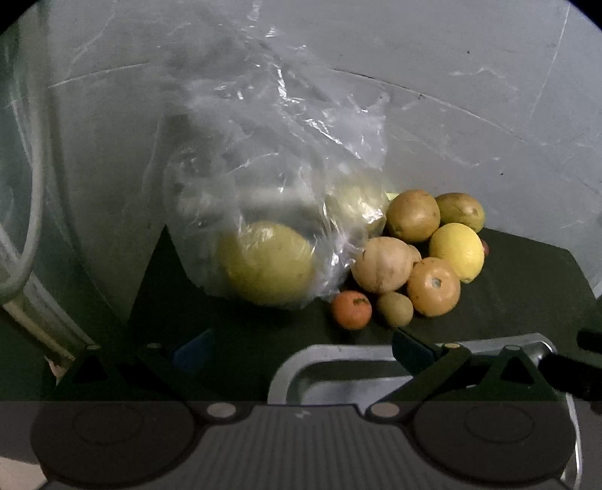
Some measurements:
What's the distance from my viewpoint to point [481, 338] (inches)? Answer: 8.7 inches or so.
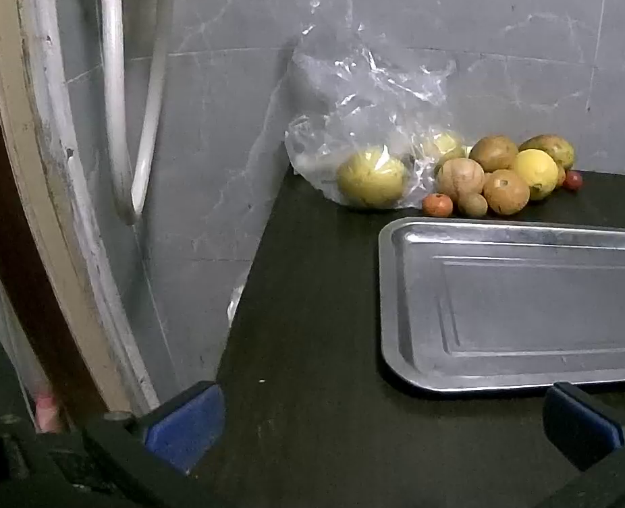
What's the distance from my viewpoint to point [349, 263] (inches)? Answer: 17.1 inches or so.
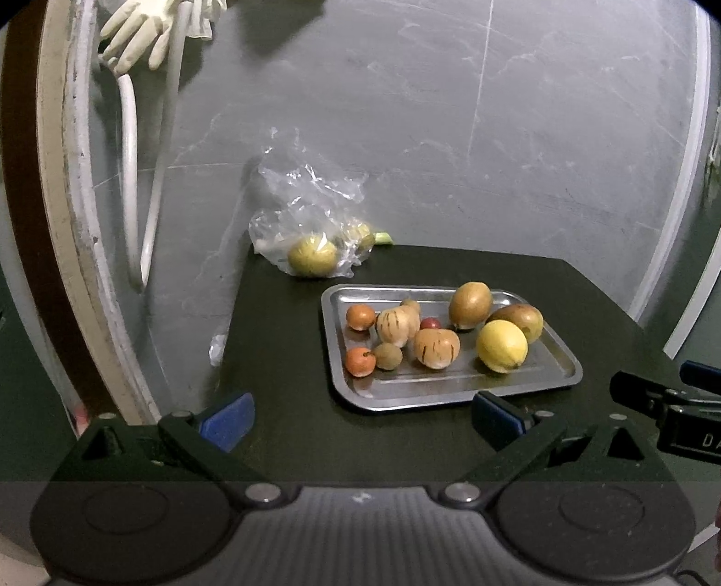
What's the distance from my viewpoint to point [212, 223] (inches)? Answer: 21.6 inches or so.
